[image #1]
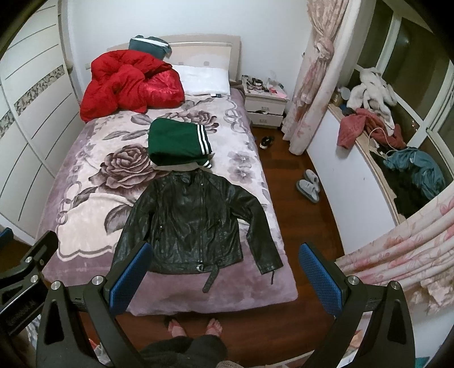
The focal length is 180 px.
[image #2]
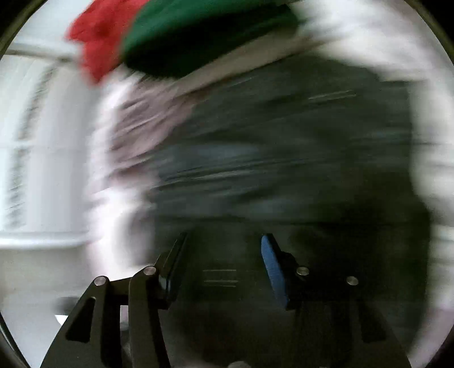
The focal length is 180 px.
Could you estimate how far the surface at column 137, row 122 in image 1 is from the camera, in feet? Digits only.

3.6

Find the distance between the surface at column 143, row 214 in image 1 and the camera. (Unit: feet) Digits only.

2.3

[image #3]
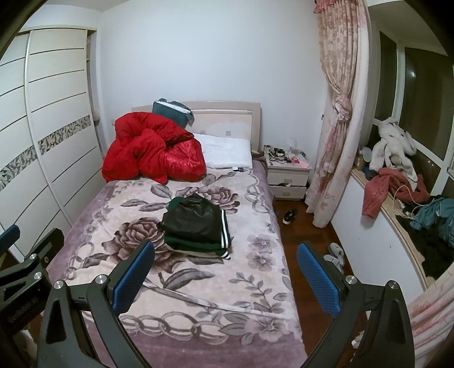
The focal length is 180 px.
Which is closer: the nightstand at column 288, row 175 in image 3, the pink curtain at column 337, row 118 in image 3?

pink curtain

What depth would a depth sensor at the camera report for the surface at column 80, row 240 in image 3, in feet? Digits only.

2.6

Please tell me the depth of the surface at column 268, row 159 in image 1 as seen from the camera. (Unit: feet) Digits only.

5.1

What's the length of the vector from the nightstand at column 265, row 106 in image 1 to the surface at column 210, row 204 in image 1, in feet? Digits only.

4.2

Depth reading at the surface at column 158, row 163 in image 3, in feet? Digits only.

4.1

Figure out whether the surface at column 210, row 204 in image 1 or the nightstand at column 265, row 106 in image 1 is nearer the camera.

surface at column 210, row 204 in image 1

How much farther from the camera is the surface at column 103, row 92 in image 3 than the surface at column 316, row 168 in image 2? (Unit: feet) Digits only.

4.4

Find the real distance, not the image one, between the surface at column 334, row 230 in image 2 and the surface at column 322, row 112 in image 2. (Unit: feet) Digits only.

0.3

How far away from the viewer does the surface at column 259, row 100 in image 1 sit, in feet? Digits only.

4.9

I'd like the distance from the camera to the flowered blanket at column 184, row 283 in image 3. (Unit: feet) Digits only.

2.2

